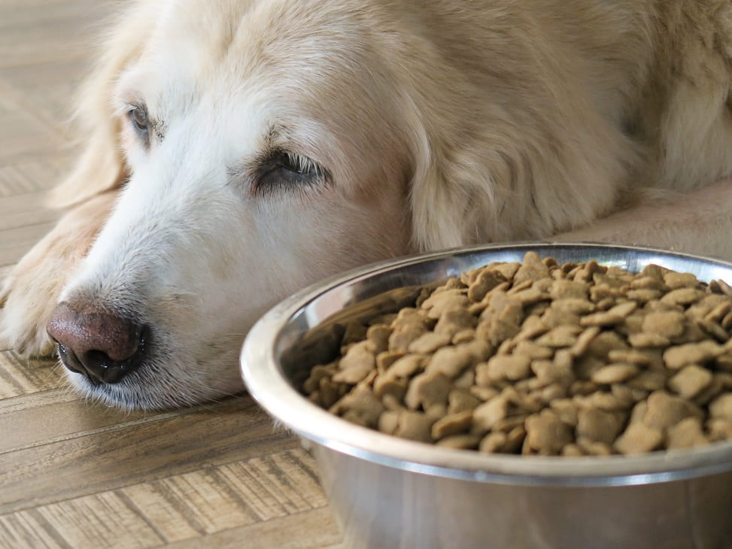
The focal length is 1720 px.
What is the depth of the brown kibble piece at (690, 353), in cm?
65.2
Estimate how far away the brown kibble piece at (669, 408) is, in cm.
63.1
